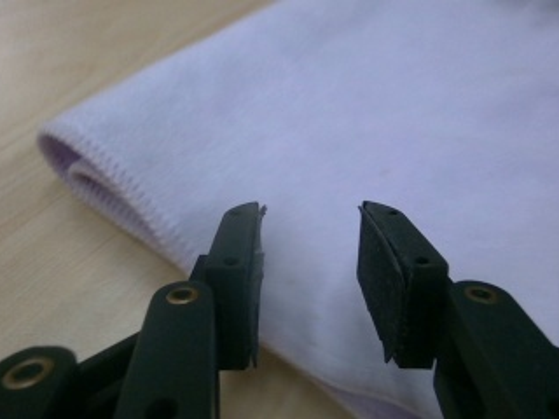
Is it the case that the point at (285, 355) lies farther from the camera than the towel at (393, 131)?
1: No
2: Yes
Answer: 1
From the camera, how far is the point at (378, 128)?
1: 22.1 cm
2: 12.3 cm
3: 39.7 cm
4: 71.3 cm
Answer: 1
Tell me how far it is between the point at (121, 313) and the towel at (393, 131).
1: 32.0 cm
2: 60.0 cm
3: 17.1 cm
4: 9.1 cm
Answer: 3
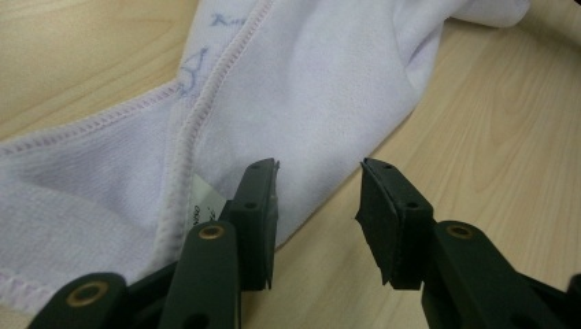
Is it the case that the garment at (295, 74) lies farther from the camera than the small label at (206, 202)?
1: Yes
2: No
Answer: 1
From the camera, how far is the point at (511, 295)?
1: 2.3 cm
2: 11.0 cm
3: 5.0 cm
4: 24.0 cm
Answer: 3
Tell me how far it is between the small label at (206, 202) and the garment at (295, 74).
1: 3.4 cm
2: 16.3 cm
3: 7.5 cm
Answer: 3
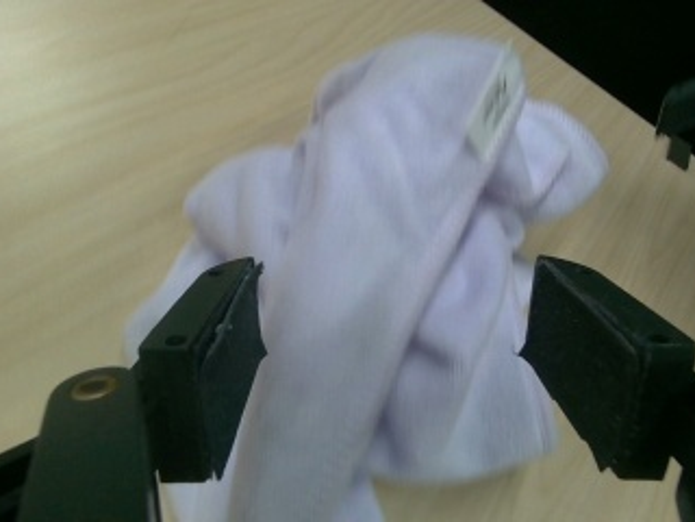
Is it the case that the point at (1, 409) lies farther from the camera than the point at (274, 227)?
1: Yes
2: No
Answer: 2
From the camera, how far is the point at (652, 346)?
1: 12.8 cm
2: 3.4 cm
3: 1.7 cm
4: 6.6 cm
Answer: 4
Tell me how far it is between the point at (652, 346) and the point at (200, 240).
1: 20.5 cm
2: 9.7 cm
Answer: 1
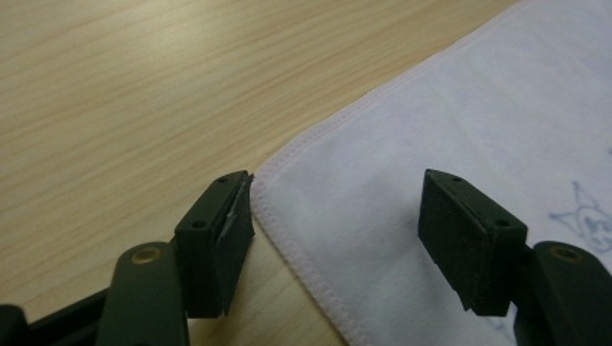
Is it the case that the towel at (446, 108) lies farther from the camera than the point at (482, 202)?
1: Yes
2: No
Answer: 1
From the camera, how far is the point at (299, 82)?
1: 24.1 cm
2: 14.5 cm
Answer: 2
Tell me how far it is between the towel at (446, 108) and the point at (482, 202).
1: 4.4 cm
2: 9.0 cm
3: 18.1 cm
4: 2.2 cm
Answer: 2
